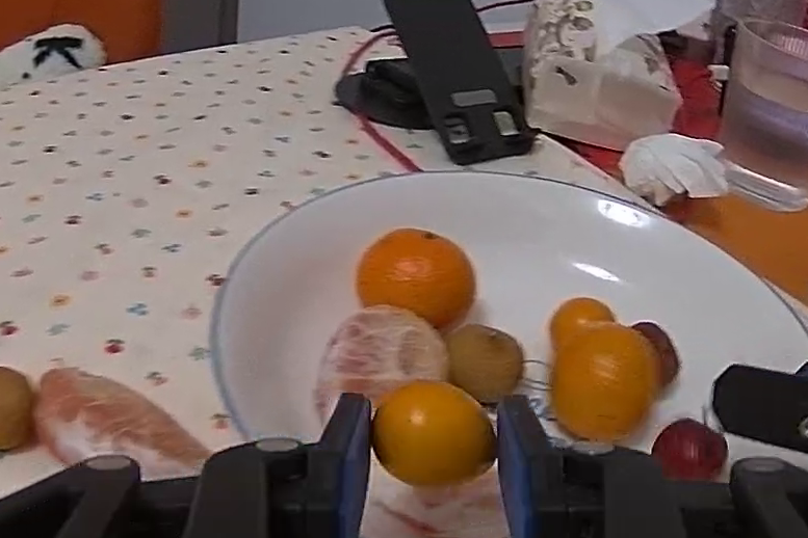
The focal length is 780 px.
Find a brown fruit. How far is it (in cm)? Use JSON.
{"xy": [486, 362], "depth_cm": 24.7}
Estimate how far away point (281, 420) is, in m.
0.213
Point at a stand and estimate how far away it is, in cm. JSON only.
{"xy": [458, 77], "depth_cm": 44.2}
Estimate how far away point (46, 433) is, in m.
0.208
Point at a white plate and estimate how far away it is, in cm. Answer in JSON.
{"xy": [707, 253], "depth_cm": 30.4}
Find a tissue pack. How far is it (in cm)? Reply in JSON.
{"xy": [598, 66], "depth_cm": 44.3}
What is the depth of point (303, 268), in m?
0.274
